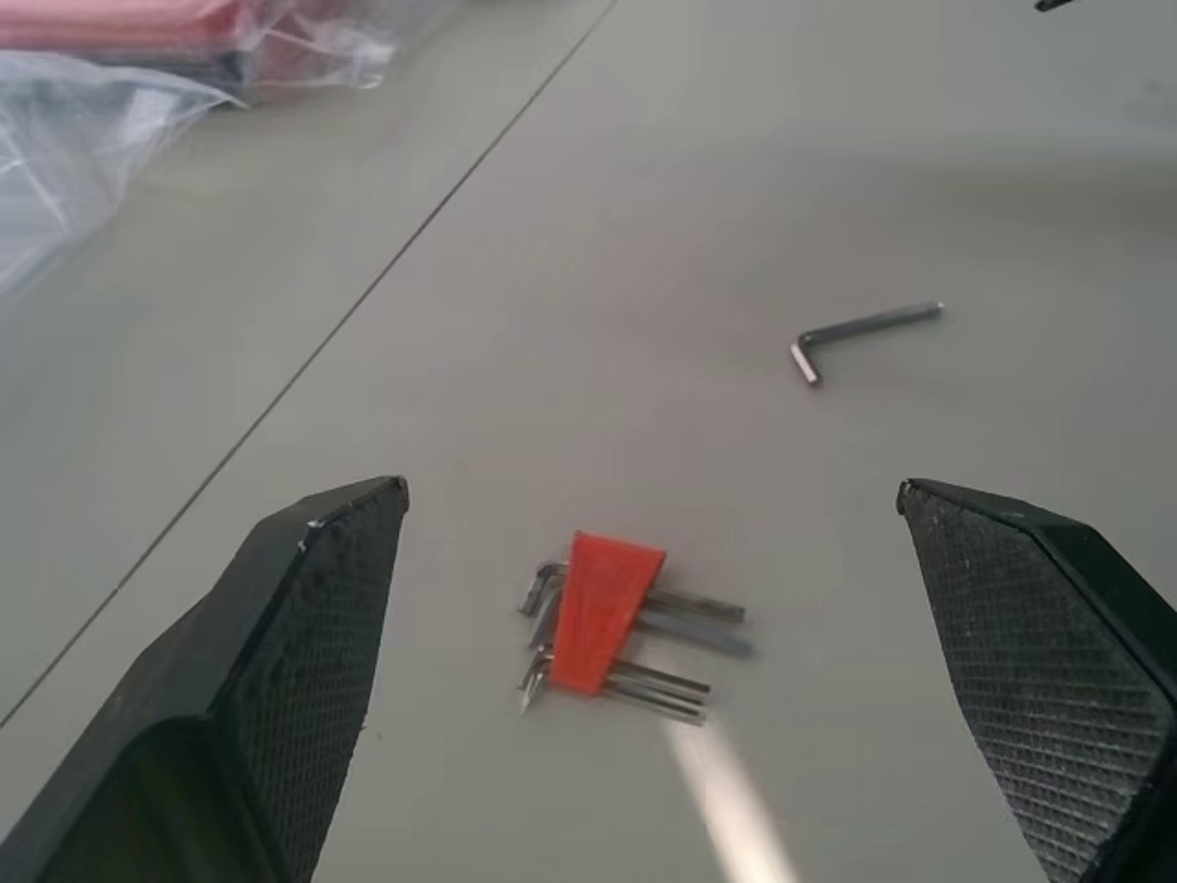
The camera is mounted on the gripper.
Estimate the holder located at (609,615)'s real width, not how big it looks in the image. 0.022 m.
Let me know the depth of the holder located at (609,615). 0.216 m.
how long the holder located at (609,615) in real life 0.048 m.
